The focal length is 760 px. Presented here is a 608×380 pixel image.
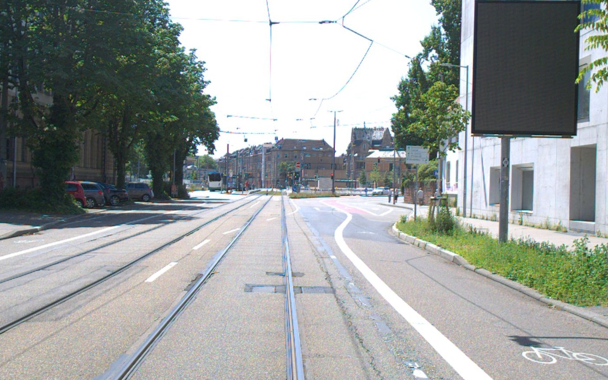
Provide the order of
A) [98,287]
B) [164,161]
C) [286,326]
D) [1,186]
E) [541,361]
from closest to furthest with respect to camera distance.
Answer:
[541,361]
[286,326]
[98,287]
[1,186]
[164,161]

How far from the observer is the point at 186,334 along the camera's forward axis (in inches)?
312

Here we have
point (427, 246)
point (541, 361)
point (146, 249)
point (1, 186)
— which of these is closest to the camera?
point (541, 361)

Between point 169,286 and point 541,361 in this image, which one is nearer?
point 541,361

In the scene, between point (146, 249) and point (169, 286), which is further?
point (146, 249)

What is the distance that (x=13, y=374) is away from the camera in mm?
6038

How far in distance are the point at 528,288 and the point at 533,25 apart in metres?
7.64

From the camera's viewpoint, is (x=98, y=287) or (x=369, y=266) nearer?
(x=98, y=287)

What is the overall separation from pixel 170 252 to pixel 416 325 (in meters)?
9.43

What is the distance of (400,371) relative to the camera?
642 cm

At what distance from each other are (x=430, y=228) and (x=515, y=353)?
1760 cm

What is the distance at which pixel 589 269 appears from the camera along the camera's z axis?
12.1m

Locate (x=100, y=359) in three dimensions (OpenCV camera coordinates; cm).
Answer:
(-178, 142, 664)

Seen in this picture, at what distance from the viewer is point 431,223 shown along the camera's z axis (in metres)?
24.9

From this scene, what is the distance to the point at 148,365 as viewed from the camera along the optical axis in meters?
6.52

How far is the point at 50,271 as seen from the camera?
1342cm

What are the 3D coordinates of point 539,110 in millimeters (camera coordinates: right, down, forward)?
(5620, -1820, 17967)

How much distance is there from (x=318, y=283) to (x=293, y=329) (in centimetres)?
397

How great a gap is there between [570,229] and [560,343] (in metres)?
21.9

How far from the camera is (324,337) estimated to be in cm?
793

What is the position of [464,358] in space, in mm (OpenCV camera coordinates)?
(1493, 1495, 7052)

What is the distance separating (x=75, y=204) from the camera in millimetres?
37587

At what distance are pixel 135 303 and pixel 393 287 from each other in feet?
14.2
